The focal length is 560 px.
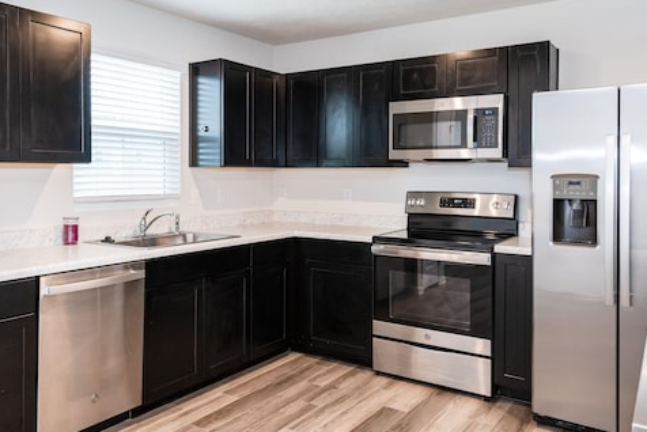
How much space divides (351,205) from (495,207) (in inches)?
47.5

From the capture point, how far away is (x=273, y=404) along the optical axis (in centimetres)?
334

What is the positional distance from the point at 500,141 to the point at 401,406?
176 centimetres

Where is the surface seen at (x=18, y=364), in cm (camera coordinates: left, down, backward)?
(135, 66, -242)

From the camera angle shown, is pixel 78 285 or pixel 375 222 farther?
pixel 375 222

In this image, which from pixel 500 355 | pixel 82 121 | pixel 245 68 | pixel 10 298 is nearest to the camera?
pixel 10 298

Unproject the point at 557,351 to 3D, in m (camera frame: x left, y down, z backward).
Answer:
(-1.24, 0.72, -3.11)

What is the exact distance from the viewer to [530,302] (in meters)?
3.32

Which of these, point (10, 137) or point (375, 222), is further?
point (375, 222)

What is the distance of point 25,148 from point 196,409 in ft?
5.62

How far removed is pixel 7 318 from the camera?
7.76ft

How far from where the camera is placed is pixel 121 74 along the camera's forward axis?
3624 mm

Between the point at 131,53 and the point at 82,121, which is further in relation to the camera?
the point at 131,53

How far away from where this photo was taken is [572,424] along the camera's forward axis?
122 inches

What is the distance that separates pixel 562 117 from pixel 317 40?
2.42m

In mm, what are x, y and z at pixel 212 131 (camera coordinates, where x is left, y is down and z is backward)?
(810, -620, -4032)

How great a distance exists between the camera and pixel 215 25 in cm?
427

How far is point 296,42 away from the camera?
16.1 feet

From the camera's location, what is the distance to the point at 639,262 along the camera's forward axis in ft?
9.38

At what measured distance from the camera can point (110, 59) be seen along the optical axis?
3.55 meters

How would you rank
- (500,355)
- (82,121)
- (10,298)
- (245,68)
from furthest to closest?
(245,68) → (500,355) → (82,121) → (10,298)

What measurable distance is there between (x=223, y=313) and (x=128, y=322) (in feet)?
2.50

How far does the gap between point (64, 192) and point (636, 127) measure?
312cm
